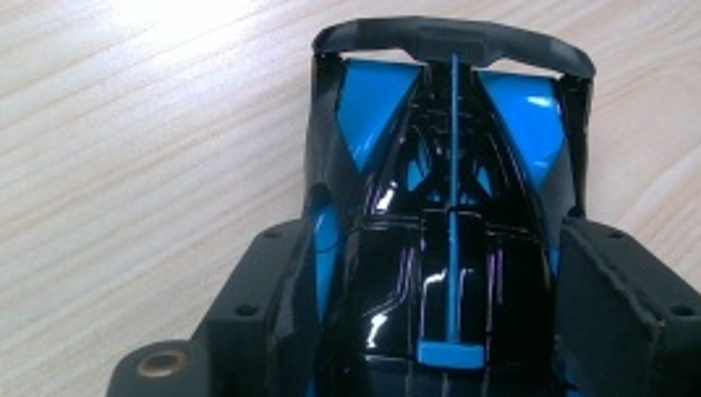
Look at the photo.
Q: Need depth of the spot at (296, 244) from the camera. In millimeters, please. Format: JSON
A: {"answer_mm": 88}
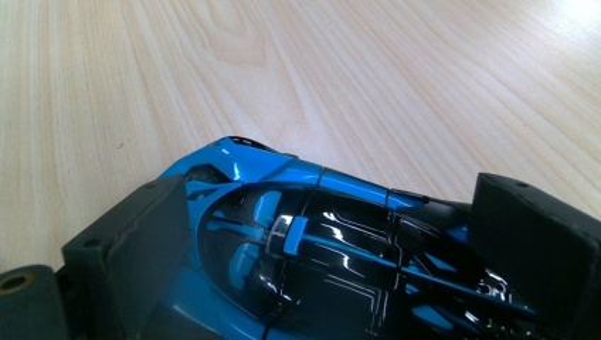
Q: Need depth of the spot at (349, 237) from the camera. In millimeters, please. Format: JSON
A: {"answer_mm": 87}
